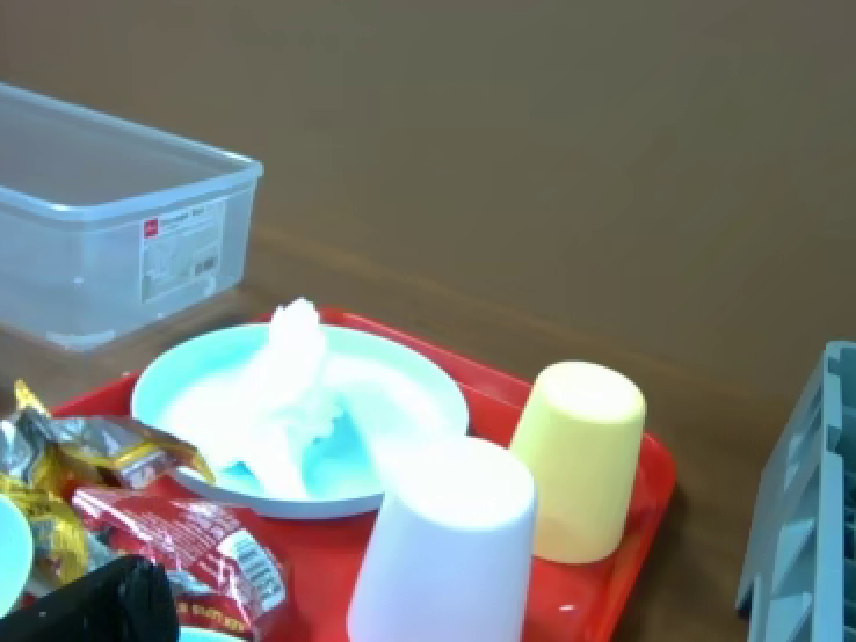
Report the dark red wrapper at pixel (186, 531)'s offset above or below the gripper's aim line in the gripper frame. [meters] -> Down by 0.120 meters.
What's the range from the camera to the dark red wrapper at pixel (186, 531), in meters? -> Around 0.284 meters.
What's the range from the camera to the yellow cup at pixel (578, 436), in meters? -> Around 0.350 meters.
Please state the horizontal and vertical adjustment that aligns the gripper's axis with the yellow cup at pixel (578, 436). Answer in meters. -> Right by 0.025 meters; down by 0.124 meters.
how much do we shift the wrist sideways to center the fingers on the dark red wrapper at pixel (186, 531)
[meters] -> Left by 0.128 meters.
